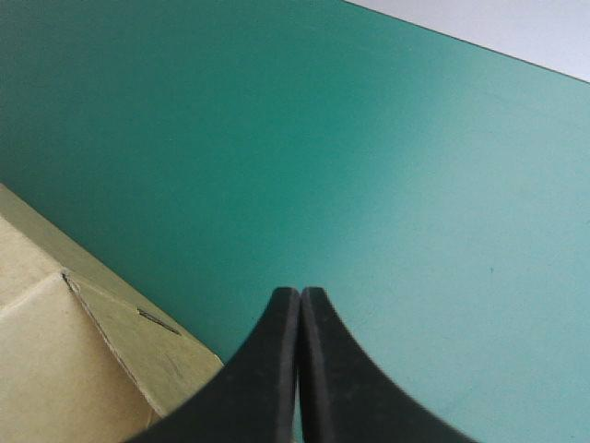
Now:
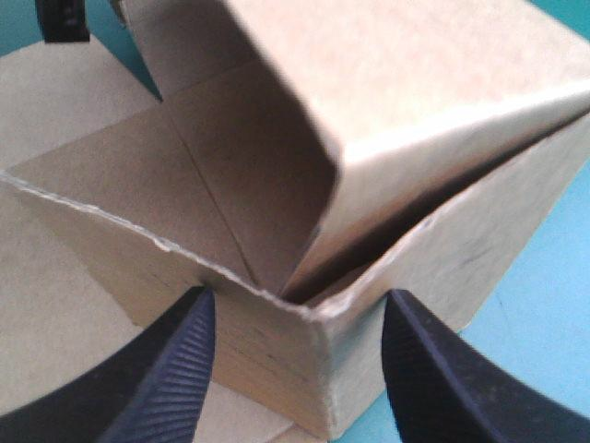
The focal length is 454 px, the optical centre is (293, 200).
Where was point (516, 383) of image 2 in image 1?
on the gripper
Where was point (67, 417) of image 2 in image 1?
on the gripper
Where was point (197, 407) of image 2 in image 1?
on the gripper
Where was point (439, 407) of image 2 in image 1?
on the gripper
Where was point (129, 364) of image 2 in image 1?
on the gripper
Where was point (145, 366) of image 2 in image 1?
on the gripper
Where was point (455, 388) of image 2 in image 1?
on the gripper
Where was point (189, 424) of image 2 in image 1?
on the gripper
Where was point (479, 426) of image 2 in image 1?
on the gripper
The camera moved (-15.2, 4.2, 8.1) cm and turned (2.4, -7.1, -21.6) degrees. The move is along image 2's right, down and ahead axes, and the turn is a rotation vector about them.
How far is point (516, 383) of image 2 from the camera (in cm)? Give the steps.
Same point in image 1: it moves with the camera, so can't triangulate
Depth: about 7.8 cm
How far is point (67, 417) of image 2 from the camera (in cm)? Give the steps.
Same point in image 1: it moves with the camera, so can't triangulate
Depth: about 6.3 cm
